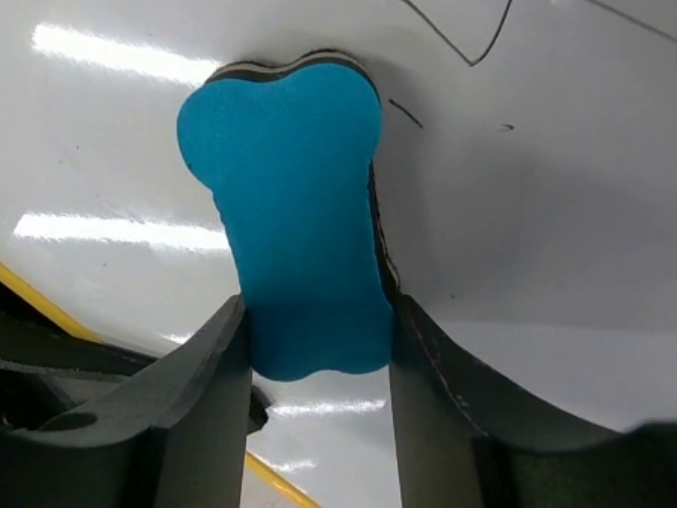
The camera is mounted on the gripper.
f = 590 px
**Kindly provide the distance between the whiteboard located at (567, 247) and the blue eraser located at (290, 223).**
0.076 m

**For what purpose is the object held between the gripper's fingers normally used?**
Wiping marks off a board

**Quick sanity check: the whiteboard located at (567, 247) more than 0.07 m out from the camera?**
Yes

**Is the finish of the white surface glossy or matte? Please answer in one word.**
Glossy

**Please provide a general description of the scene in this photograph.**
A gripper with two dark fingers holds a blue, bone-shaped eraser against a glossy white surface. The surface bears a few thin dark marks and bright reflections of light. Parts of a yellow strip are visible at the lower left.

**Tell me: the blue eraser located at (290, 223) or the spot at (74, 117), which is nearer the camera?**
The blue eraser located at (290, 223)

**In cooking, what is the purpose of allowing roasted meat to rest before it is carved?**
To help it retain its juices

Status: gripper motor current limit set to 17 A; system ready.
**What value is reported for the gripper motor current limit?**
The gripper motor current limit is reported as 17 A.

